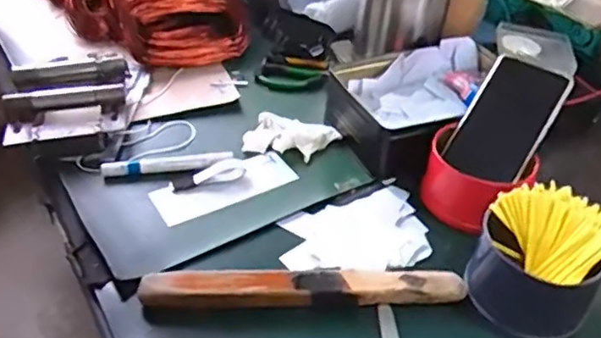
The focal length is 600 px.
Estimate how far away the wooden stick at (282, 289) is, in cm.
51.9
